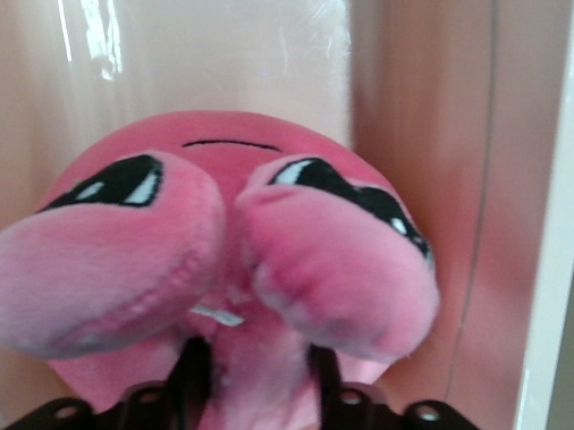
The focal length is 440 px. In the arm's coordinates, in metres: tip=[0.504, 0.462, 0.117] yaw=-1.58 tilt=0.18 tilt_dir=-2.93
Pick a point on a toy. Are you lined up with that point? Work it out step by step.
Toy: pixel (211, 238)
Spot straight below the gripper: (264, 364)
Error right in the picture ~ -0.012 m
Error up in the picture ~ 0.062 m
Picture right, in the arm's axes = (cos(yaw), sin(yaw)) = (cos(-1.58), sin(-1.58)) = (-0.009, -1.000)
Picture up, in the arm's axes = (-sin(yaw), cos(yaw)) = (1.000, -0.009)
Move = error right * picture right + error up * picture up = -0.012 * (-0.009, -1.000) + 0.062 * (1.000, -0.009) = (0.062, 0.011) m
Target = tip + move = (0.504, 0.462) + (0.062, 0.011) = (0.566, 0.473) m
Distance to move = sqrt(0.062**2 + 0.011**2) = 0.063 m
Lined up (within 0.02 m)? 0.063 >= 0.02, so no
